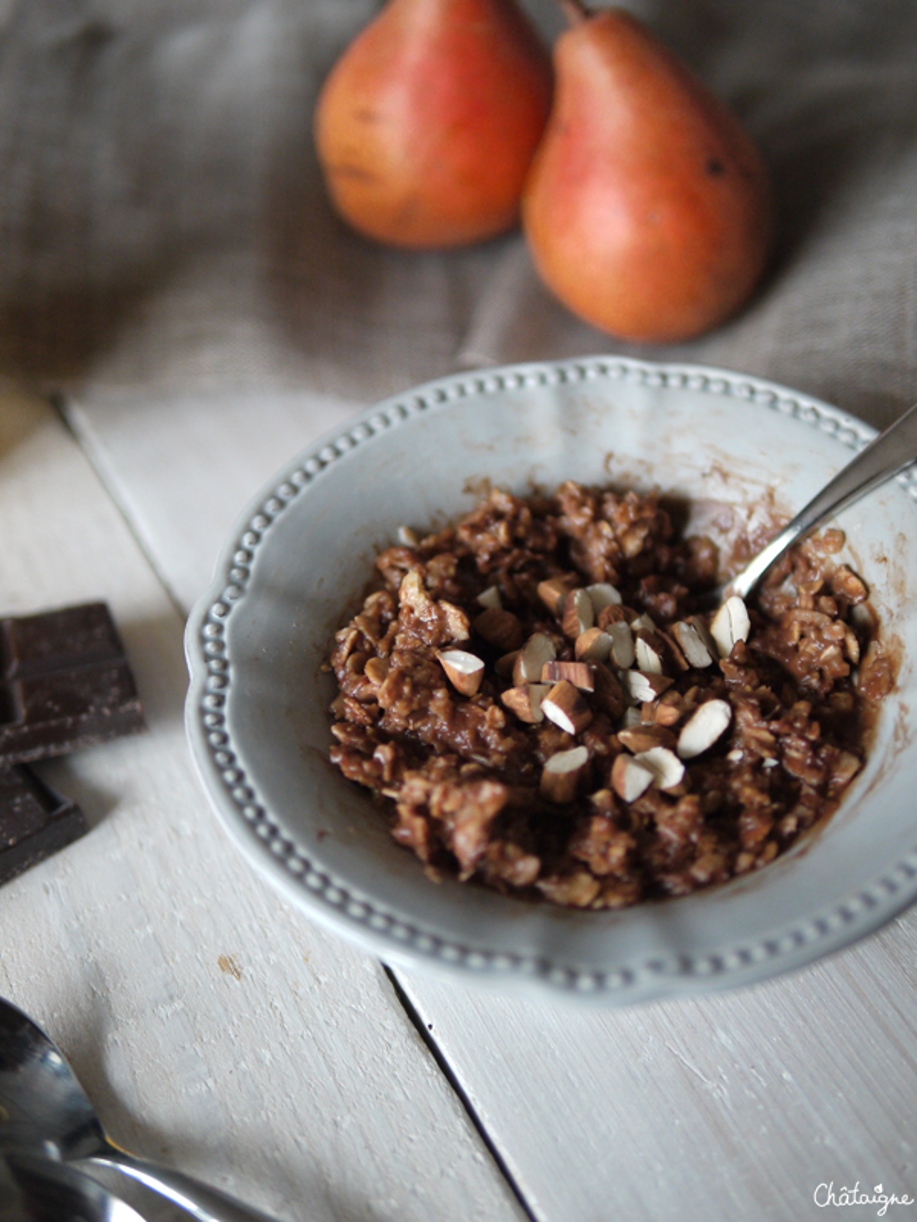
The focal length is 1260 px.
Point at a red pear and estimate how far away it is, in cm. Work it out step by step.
Position in the image: (642, 190)
Opposite edges: (596, 12), (682, 336)
Apparent size = √((682 − 596)² + (336 − 12)²) = 335 px
Real size ≈ 10.0 cm
Depth = focal length × real size / apparent size = 1260 × 10.0 / 335 = 37.6 cm
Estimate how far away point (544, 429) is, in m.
0.33
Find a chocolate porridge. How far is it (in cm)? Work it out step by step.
Position in the image: (601, 698)
Opposite edges: (340, 689), (871, 707)
Apparent size = √((871 − 340)² + (707 − 689)²) = 531 px
Real size ≈ 12.1 cm
Depth = focal length × real size / apparent size = 1260 × 12.1 / 531 = 28.7 cm
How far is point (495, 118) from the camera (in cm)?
39.2
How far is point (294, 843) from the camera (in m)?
0.26
